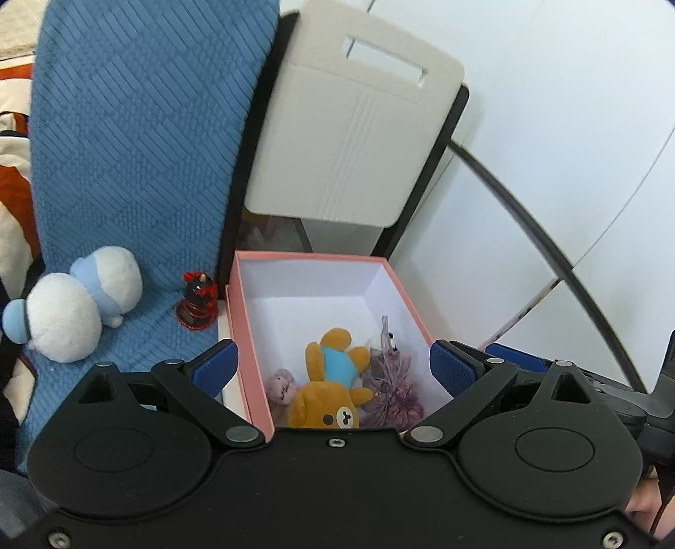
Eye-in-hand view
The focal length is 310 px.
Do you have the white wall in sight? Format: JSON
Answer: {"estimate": true}
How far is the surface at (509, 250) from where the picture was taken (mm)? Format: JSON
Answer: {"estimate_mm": 494}
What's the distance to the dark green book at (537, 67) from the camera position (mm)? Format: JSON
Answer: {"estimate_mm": null}
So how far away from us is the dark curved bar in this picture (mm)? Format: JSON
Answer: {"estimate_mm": 430}
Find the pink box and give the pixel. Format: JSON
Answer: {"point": [248, 338]}
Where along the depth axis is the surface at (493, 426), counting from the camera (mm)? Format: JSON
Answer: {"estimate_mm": 61}
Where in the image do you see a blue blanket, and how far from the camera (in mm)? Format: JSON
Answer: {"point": [135, 160], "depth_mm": 355}
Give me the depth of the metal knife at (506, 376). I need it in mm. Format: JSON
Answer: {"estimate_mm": null}
